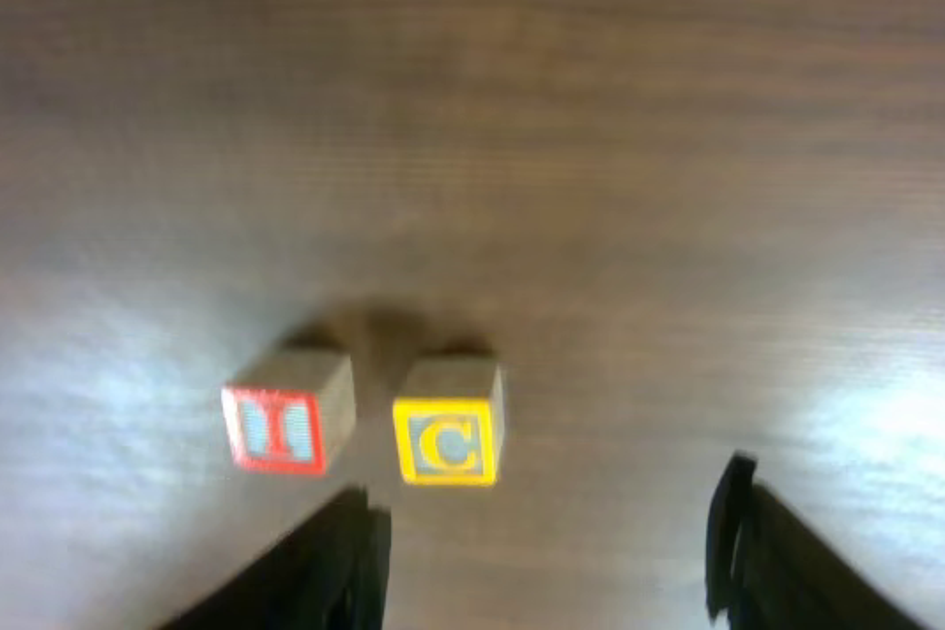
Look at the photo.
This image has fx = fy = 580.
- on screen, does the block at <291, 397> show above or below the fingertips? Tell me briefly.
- In the photo, the block at <291, 397> is above the fingertips.
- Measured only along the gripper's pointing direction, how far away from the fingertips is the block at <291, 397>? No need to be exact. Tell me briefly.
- About 3 inches along the axis.
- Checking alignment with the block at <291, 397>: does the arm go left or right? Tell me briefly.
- Hmm, left.
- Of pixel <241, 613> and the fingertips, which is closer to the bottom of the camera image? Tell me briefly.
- Pixel <241, 613> is nearer the bottom of the camera image than the fingertips.
